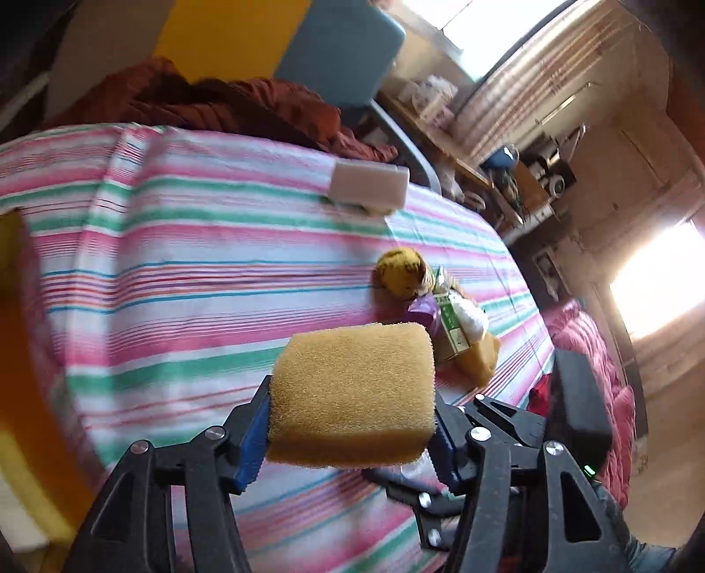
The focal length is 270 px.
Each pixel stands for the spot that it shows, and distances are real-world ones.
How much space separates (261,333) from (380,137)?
1273mm

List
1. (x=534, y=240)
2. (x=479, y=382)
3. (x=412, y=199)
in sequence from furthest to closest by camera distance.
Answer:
(x=534, y=240)
(x=412, y=199)
(x=479, y=382)

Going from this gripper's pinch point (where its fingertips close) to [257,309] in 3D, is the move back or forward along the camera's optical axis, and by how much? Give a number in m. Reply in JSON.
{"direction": "forward", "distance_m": 0.073}

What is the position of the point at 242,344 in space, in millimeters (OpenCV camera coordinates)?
(-74, 26, 182)

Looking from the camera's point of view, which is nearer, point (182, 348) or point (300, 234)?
point (182, 348)

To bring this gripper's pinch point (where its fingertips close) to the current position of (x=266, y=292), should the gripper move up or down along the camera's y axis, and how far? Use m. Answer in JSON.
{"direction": "up", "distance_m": 0.048}

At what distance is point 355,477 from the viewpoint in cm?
17.5

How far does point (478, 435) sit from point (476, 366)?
9.67 inches

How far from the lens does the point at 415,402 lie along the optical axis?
0.313 feet

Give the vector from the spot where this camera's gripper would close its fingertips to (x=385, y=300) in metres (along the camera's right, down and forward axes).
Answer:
(0.042, -0.043, 0.160)

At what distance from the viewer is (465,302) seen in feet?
1.01

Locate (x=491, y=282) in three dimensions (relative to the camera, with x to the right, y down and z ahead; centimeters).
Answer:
(30.0, -5.3, 50.1)

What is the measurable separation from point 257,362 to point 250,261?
8.8 centimetres

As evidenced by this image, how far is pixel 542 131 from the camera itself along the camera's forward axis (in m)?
1.40

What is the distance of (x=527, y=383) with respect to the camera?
15.74 inches

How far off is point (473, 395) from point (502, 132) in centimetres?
158.8

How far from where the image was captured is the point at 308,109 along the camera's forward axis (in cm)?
39.7

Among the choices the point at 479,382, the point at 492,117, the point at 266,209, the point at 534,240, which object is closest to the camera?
the point at 266,209

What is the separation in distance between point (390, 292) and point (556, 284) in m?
2.69

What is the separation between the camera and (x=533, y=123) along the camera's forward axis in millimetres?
1263

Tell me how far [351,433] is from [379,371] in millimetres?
28

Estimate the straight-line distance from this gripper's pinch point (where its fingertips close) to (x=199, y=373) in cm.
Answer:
9.9

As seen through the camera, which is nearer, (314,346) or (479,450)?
(479,450)

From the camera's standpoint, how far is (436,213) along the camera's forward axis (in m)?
0.50

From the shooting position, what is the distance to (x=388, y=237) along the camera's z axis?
357 mm

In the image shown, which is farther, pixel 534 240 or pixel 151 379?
pixel 534 240

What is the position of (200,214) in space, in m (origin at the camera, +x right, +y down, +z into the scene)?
(-0.132, -0.085, 0.210)
